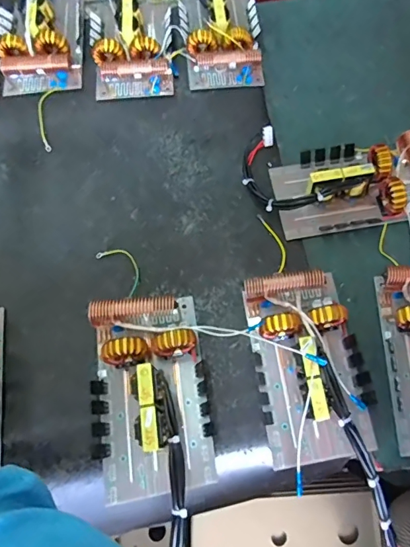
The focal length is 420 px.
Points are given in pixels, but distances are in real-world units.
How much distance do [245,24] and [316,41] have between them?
0.136 meters

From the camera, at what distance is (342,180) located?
569 mm

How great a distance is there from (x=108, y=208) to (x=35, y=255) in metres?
0.117

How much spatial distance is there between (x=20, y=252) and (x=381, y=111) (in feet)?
2.004

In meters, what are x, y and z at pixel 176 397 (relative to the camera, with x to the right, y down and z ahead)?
(-0.032, 0.149, 0.523)

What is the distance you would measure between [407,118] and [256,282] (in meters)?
0.420

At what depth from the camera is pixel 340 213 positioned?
1.947ft

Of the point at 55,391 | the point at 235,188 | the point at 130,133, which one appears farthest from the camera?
the point at 130,133

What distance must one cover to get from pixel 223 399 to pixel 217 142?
39.6 cm

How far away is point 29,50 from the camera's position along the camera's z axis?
741 mm

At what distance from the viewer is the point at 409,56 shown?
0.748 meters

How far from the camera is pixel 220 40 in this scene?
0.716 m

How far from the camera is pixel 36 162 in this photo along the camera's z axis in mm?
683

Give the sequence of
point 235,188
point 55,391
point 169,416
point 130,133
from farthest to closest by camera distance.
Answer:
point 130,133 > point 235,188 > point 55,391 > point 169,416

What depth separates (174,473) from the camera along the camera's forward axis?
0.455m

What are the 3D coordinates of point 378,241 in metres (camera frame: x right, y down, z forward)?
(0.251, -0.046, 0.581)

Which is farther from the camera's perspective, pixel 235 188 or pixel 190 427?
pixel 235 188

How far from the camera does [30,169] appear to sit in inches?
26.72

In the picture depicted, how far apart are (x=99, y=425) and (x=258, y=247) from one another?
30.0 centimetres

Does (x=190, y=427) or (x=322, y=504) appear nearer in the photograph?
(x=190, y=427)

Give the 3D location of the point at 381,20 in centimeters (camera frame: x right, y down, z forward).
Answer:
(34.9, -50.1, 78.3)

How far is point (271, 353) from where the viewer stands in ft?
1.746

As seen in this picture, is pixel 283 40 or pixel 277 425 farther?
pixel 283 40
